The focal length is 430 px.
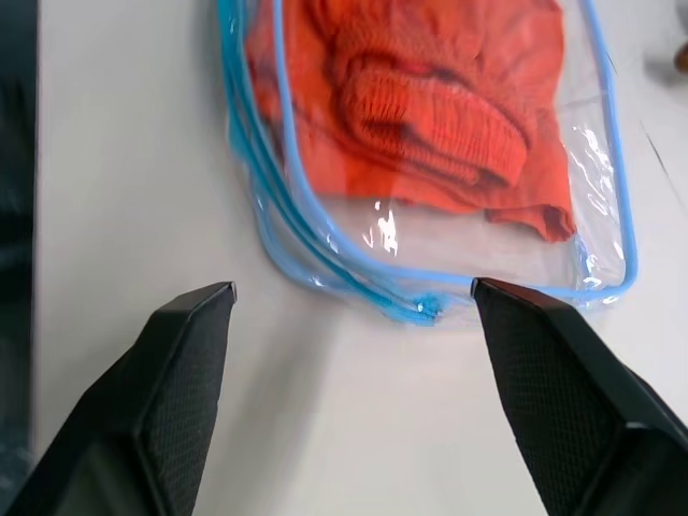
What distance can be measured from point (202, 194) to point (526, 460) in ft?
0.46

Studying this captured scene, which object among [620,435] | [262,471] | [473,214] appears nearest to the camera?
[620,435]

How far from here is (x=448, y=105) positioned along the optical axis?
173mm

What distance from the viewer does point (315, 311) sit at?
171 millimetres

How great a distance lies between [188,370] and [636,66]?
46.7 cm

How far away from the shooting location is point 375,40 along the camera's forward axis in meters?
0.16

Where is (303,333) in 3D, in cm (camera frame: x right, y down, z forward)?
(-1.4, 3.0, 16.7)

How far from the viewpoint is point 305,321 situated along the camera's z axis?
0.552 feet

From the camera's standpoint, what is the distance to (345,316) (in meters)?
0.17

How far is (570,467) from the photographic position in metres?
0.06

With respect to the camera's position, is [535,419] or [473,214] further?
[473,214]

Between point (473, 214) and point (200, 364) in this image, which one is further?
point (473, 214)

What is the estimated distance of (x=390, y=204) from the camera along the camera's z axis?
16.6 cm

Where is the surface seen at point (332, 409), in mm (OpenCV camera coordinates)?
(-2, 58, 160)

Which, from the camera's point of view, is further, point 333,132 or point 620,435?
point 333,132

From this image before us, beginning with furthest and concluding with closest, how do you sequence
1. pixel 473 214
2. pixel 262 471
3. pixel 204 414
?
pixel 473 214, pixel 262 471, pixel 204 414

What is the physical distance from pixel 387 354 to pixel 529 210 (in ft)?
0.34

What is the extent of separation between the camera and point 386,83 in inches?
6.19

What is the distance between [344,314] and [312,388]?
32mm

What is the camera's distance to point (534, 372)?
0.238 ft

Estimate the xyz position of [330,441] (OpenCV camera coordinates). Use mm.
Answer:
(-3, 68, 156)

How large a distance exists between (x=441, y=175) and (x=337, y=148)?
0.159ft

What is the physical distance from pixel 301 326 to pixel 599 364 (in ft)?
0.39
